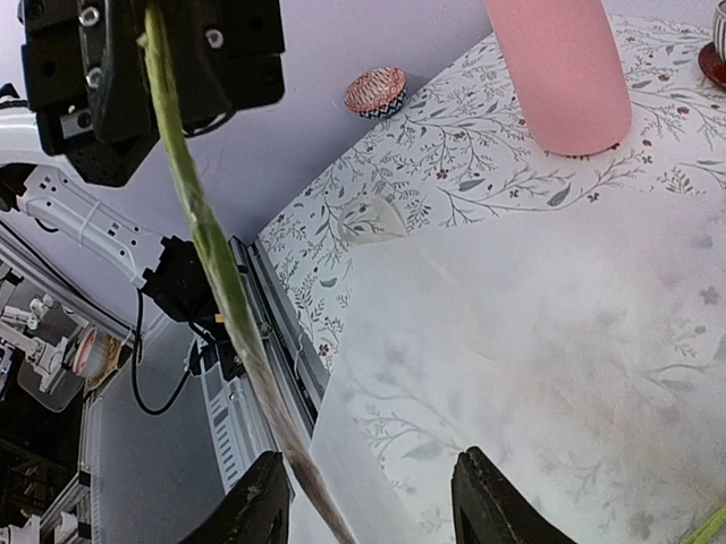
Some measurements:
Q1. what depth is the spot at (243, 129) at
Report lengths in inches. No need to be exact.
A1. 24

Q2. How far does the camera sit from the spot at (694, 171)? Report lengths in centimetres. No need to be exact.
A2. 26

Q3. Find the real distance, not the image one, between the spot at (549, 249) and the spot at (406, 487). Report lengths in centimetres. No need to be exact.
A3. 23

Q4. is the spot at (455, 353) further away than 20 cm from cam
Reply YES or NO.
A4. YES.

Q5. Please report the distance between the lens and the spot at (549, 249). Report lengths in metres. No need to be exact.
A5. 0.31

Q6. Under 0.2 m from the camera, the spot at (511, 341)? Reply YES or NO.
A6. NO.

